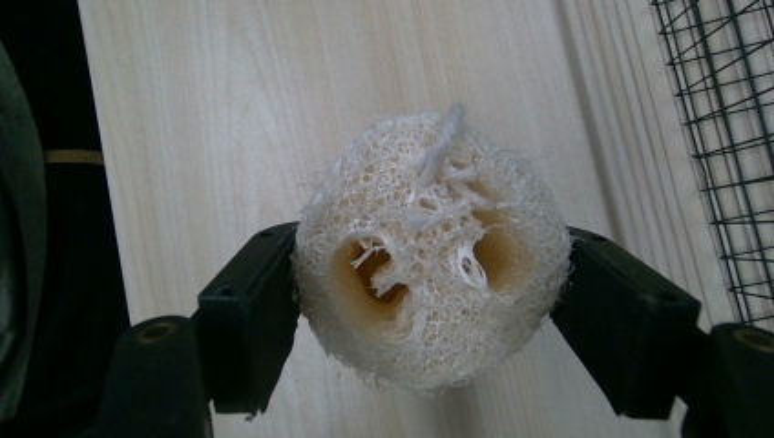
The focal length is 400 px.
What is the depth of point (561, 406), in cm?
15.7
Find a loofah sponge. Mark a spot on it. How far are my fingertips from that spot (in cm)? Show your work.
Where the fingertips would meet: pixel (417, 241), depth ≈ 11.2 cm
Loofah sponge: pixel (431, 263), depth ≈ 7.8 cm
Forward = object depth − fingertip depth = 7.8 − 11.2 = -3.4 cm
Right of the fingertips ≈ 0.0 cm
Down from the fingertips ≈ 0.2 cm
Total distance = √(forward² + right² + down²) = √((-3.4)² + 0.0² + 0.2²) = 3.4 cm
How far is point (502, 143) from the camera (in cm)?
16.5
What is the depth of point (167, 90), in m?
0.177
